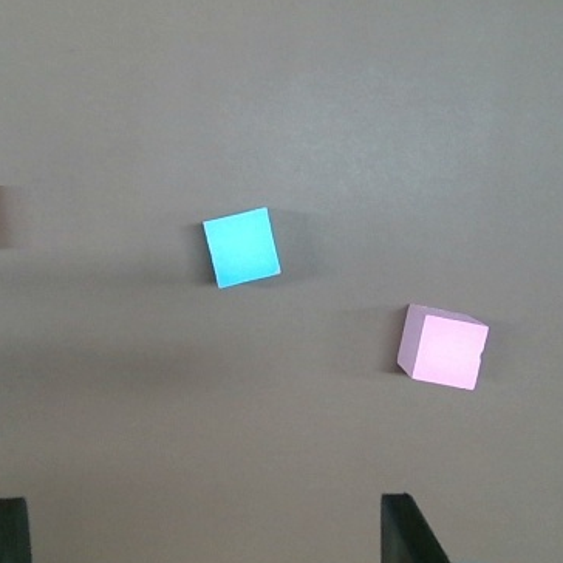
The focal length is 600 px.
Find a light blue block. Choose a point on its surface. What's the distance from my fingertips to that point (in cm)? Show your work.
Where the fingertips would meet: pixel (207, 503), depth ~ 16.4 cm
Light blue block: pixel (240, 237), depth ~ 53.1 cm
Ahead = object depth - fingertip depth = 53.1 - 16.4 = 36.7 cm
Right of the fingertips ~ 0.5 cm
Down from the fingertips ~ -10.2 cm
Total distance = sqrt(ahead**2 + right**2 + down**2) = sqrt(36.7**2 + 0.5**2 + (-10.2)**2) = 38.1 cm
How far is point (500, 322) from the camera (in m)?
0.602
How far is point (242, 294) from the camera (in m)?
0.598
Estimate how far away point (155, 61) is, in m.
0.566
